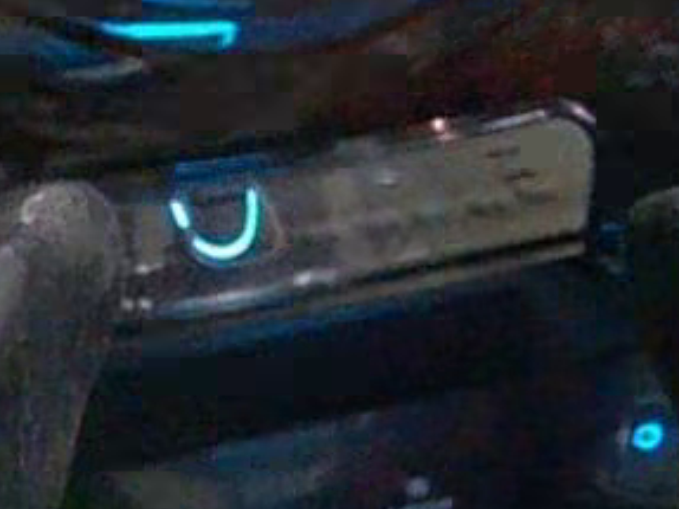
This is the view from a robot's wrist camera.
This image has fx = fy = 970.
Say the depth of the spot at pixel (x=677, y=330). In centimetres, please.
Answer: 9.7 centimeters
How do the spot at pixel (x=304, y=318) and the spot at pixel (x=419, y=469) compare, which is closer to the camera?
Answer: The spot at pixel (x=304, y=318)
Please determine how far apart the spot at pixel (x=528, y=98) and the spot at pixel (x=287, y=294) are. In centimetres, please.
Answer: 12.3 centimeters
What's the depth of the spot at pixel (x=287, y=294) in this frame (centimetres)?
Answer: 38.5 centimeters
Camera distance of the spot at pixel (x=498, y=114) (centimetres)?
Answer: 37.7 centimeters
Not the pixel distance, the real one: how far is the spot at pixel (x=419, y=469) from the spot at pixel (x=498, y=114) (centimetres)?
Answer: 17.7 centimeters
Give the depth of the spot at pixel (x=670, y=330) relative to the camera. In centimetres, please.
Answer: 9.8 centimeters
